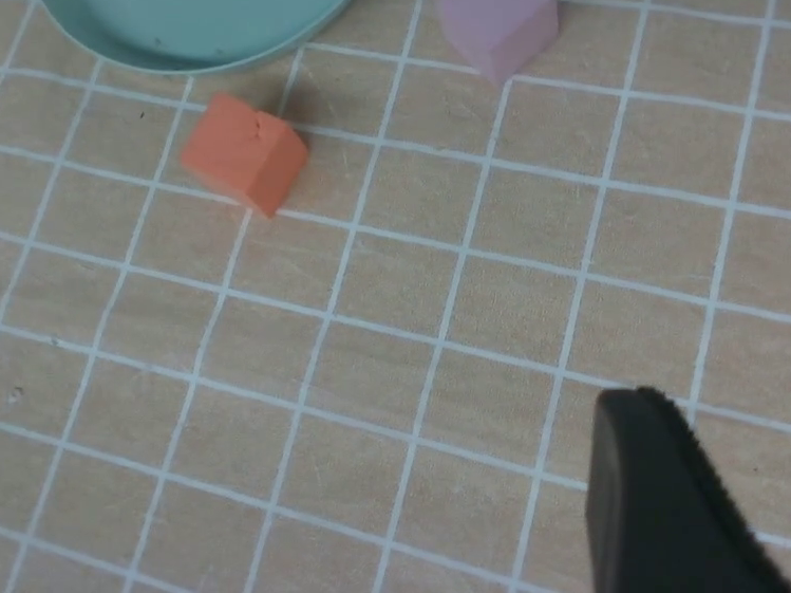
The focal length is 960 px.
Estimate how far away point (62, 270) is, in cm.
43.1
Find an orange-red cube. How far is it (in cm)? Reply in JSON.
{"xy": [246, 152], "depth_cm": 38.9}
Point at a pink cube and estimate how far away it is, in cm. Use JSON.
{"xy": [500, 4], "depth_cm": 38.3}
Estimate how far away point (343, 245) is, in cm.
40.4
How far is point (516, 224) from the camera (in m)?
0.39
